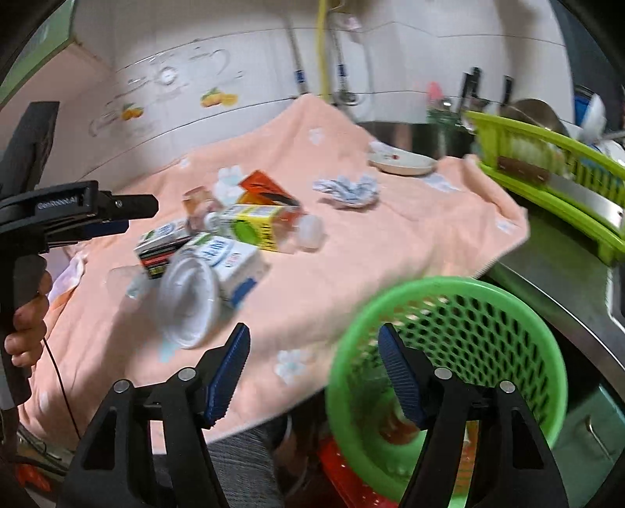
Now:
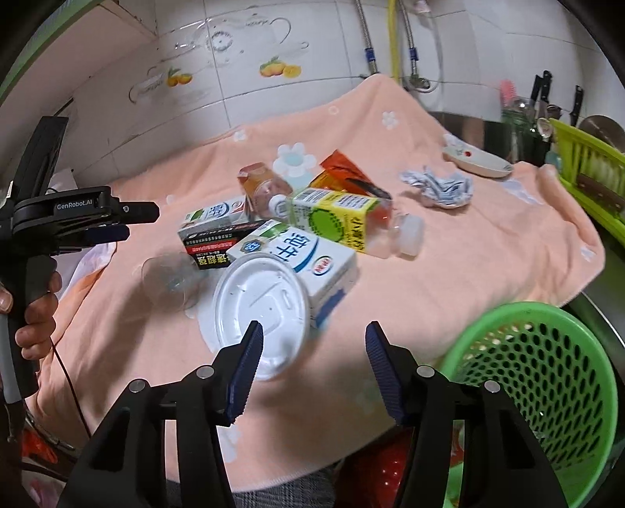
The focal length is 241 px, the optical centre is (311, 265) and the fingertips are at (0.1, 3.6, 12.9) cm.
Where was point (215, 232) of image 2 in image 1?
[163, 246]
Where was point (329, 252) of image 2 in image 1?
[240, 250]
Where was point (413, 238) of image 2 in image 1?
[309, 233]
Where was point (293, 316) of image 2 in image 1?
[208, 298]
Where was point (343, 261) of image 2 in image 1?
[247, 255]
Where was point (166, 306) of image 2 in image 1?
[126, 310]
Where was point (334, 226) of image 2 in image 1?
[250, 232]
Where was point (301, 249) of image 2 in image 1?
[220, 250]
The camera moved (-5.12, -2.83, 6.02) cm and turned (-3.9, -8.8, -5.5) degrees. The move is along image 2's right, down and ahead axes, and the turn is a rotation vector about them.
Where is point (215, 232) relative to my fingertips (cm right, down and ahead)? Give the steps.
Same point in image 1: (163, 246)
Lens distortion: too large to triangulate
Depth ≈ 26.8 cm
Right of the camera ≈ -11.4 cm
Down from the camera ≈ -4.0 cm
Offset = (right, down, depth) - fingertips = (-11.4, -4.0, 26.8) - (0.1, 3.6, 12.9) = (-11.5, -7.6, 13.9) cm
Between the fingers? no
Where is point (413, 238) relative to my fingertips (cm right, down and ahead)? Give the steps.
Same point in image 1: (309, 233)
Lens distortion: too large to triangulate
Depth ≈ 21.3 cm
Right of the camera ≈ 9.6 cm
Down from the camera ≈ -2.6 cm
Offset = (right, down, depth) - fingertips = (9.6, -2.6, 21.3) - (0.1, 3.6, 12.9) = (9.5, -6.2, 8.4) cm
Between the fingers? no
